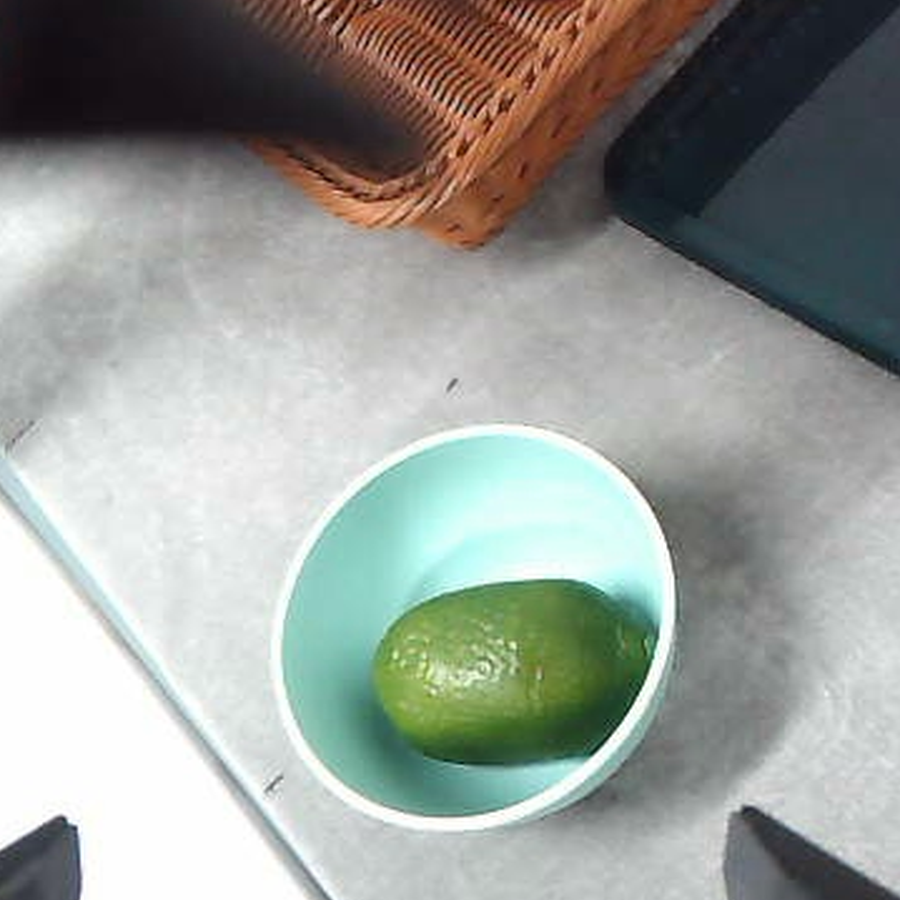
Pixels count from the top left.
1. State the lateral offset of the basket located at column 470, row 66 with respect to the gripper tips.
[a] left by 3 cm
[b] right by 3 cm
[b]
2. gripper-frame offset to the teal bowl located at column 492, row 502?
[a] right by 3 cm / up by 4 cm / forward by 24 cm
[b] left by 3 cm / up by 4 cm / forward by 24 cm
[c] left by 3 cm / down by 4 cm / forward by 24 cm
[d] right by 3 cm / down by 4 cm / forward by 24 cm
[d]
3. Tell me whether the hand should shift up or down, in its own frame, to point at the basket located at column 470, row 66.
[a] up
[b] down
[a]
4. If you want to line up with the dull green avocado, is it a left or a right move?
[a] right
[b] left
[a]
